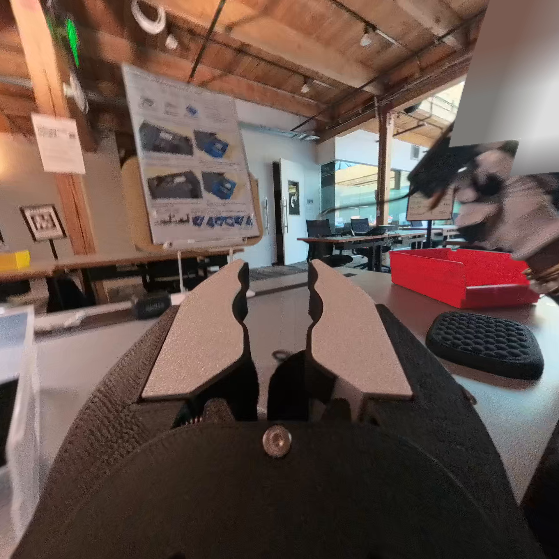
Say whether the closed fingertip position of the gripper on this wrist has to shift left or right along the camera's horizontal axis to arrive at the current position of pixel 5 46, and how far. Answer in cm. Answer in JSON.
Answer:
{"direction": "left", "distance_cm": 327.7}

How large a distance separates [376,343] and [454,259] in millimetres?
847

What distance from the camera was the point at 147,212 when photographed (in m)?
0.56

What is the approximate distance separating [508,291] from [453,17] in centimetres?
448.2

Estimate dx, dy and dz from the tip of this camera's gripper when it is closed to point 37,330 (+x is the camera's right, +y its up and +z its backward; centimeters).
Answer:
(-47.8, -11.0, -32.2)

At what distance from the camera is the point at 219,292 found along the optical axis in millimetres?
100

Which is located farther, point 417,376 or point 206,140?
point 206,140

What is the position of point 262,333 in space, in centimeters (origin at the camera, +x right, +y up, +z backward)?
(-3.2, -9.9, -42.9)

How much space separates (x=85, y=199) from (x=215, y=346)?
2.89 meters

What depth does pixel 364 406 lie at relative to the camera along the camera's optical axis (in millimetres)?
62

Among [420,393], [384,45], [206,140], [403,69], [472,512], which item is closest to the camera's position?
[472,512]

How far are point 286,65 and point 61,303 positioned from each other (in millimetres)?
4508

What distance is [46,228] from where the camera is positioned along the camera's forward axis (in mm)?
2193

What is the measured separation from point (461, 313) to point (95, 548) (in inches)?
21.22

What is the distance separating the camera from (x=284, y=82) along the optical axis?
13.886 feet

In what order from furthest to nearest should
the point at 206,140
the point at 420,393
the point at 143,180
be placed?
the point at 206,140 > the point at 143,180 > the point at 420,393

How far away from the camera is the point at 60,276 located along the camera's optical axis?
1.68 metres

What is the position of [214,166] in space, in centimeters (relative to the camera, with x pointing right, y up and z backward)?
(-18.2, 31.3, -65.1)

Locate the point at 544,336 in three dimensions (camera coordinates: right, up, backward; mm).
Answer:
(425, -91, -376)

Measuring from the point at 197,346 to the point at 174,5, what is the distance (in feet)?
12.41

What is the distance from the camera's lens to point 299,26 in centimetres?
307.1

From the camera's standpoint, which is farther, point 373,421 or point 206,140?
point 206,140

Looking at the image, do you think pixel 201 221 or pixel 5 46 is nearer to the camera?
pixel 201 221

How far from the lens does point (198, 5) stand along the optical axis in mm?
2490

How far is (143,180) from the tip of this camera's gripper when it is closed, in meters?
0.58

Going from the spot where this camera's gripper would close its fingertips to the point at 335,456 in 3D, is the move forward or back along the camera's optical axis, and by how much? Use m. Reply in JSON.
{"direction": "back", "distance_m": 0.097}

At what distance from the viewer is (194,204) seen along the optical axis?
61.5 centimetres
